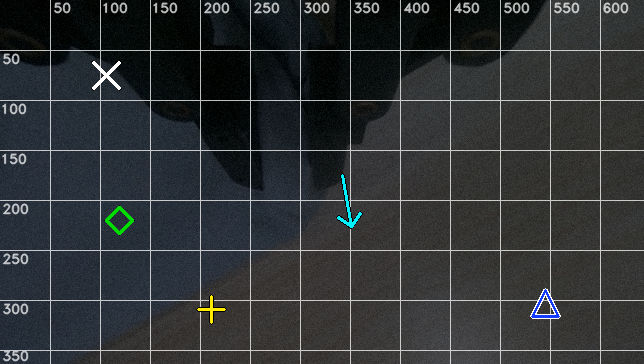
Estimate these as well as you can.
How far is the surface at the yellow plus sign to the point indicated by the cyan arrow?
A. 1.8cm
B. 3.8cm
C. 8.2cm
C. 8.2cm
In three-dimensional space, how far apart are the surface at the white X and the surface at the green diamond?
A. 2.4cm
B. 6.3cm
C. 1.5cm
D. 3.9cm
B. 6.3cm
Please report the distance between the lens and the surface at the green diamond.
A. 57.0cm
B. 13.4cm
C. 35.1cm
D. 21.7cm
B. 13.4cm
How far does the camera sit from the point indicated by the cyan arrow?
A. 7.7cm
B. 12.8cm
B. 12.8cm
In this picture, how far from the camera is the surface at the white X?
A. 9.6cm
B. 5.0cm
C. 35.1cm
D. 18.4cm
A. 9.6cm
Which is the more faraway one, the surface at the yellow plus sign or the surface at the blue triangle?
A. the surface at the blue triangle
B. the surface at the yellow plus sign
B. the surface at the yellow plus sign
